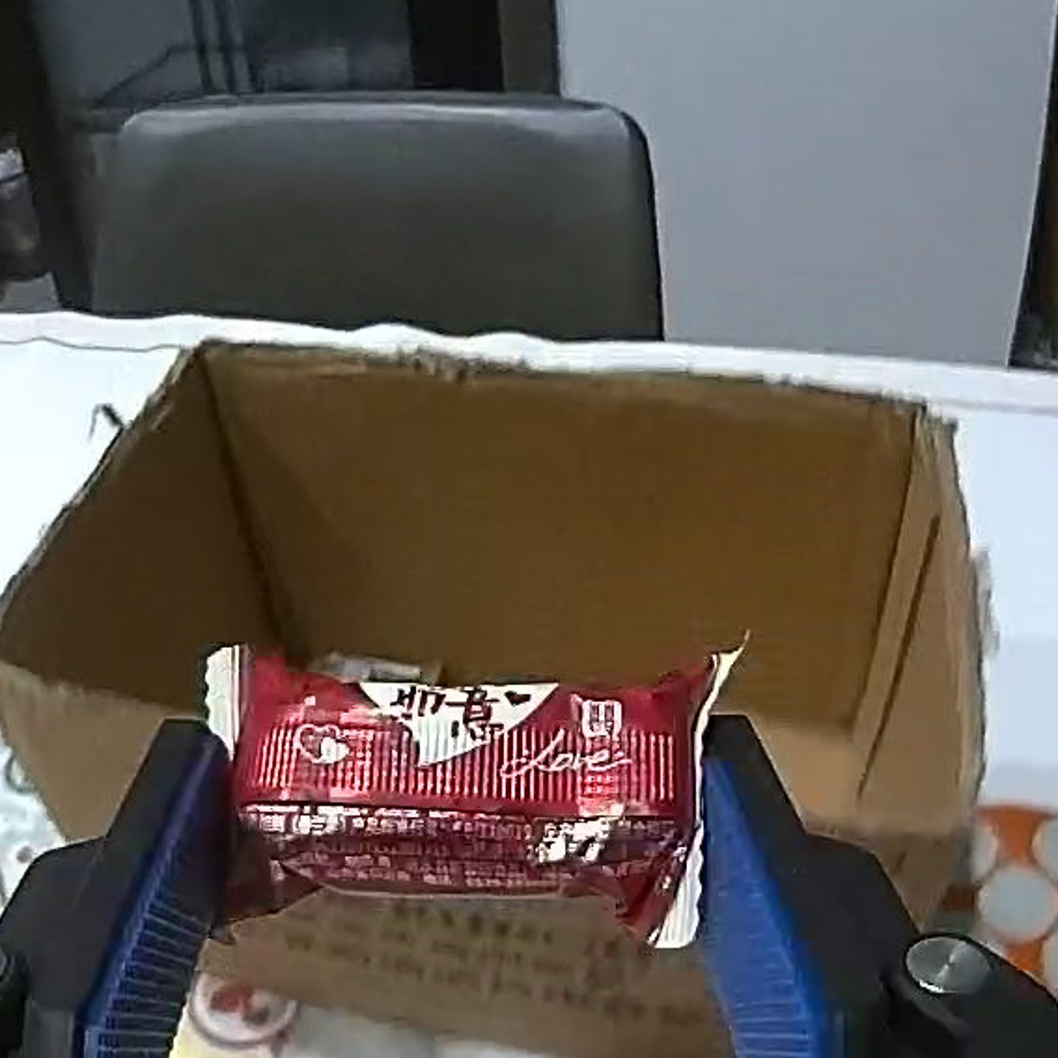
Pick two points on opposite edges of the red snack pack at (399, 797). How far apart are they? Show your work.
True size ≈ 4.5 cm
Endpoints: (233, 796), (697, 799)
Size in pixels = √((697 − 233)² + (799 − 796)²) = 464 px
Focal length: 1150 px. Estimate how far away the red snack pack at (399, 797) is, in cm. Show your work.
Distance from the camera = focal length × true size ÷ size in pixels = 1150 × 4.5 ÷ 464 = 11.2 cm
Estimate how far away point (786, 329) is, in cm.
145.6
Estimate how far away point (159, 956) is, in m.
0.084
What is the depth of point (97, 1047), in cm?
6.8
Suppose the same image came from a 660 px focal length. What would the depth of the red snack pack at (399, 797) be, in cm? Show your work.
Distance from the camera = focal length × true size ÷ size in pixels = 660 × 4.5 ÷ 464 = 6.4 cm
